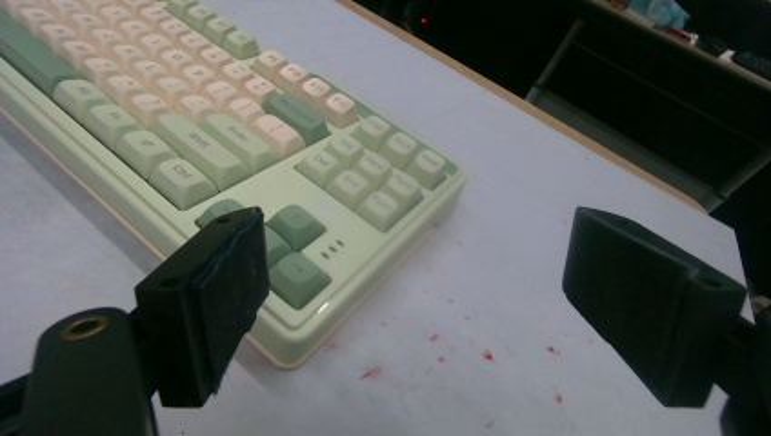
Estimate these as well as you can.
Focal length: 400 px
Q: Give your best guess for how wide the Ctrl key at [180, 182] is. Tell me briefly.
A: Around 2.2 cm across.
